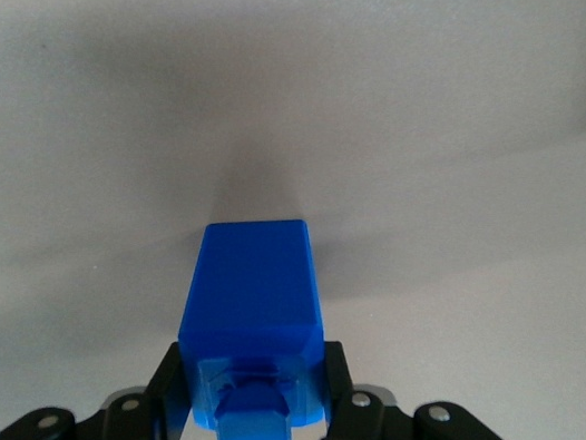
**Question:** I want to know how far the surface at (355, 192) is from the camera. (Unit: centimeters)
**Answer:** Approximately 18.7 cm.

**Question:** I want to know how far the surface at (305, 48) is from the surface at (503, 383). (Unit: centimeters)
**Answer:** They're about 21.6 cm apart.

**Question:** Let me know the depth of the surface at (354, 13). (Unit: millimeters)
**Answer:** Roughly 153 mm.

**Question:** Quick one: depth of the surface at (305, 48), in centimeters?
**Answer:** Estimated at 15.8 cm.

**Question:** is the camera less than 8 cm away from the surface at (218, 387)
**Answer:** Nope

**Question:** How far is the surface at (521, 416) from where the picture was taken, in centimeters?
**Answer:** 26.3 cm.

